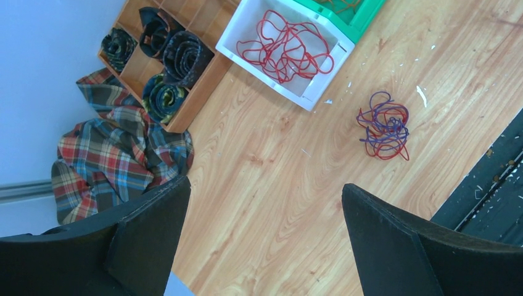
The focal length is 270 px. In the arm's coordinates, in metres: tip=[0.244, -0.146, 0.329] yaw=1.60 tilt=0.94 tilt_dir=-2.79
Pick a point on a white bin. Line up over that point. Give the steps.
White bin: at (304, 89)
Where the gripper would land: (344, 164)
Offset right in the picture ≈ -0.064 m
Offset up in the picture ≈ 0.123 m
Picture right, in the arm's axes = (cos(yaw), sin(yaw)) = (cos(1.60), sin(1.60)) = (-0.029, 1.000)
Picture up, in the arm's axes = (-sin(yaw), cos(yaw)) = (-1.000, -0.029)
Move = offset right * picture right + offset up * picture up = -0.064 * (-0.029, 1.000) + 0.123 * (-1.000, -0.029) = (-0.121, -0.068) m
Goal = tip + move = (0.244, -0.146) + (-0.121, -0.068) = (0.123, -0.214) m
Length of the move = sqrt((-0.121)^2 + (-0.068)^2) = 0.139 m
Lined up before the move (within 0.02 m)? 0.139 >= 0.02, so no
